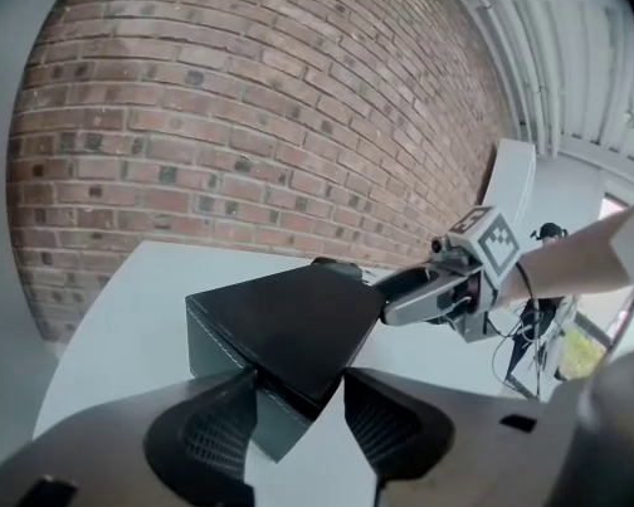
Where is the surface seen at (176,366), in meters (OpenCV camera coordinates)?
(-0.147, 0.118, 0.147)

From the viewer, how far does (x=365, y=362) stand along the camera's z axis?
0.250 m

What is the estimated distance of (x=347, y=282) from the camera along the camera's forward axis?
0.190m

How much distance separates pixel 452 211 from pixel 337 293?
1252 mm

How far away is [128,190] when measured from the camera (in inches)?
12.30

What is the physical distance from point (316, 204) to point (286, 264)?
0.214 metres

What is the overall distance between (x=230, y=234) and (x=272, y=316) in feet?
1.436

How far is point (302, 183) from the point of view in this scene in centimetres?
53.9

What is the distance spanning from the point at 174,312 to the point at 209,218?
29.8 centimetres

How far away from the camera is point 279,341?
0.331ft

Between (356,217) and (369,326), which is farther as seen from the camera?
(356,217)

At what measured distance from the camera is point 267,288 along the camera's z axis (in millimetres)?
139

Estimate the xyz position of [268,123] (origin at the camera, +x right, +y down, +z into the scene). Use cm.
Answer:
(-11.5, -33.3, 42.7)

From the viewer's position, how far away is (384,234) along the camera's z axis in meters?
0.808

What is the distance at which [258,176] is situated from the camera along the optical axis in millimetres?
470

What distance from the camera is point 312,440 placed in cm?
12.5

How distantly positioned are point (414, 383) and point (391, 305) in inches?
5.11

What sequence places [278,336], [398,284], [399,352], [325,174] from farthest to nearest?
1. [325,174]
2. [399,352]
3. [398,284]
4. [278,336]

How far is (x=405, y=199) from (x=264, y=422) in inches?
34.90

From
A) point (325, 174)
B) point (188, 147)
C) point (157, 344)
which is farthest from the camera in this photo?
point (325, 174)

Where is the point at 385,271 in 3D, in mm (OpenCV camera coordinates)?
(320, 78, 860)

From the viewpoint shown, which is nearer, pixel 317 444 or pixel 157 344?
pixel 317 444
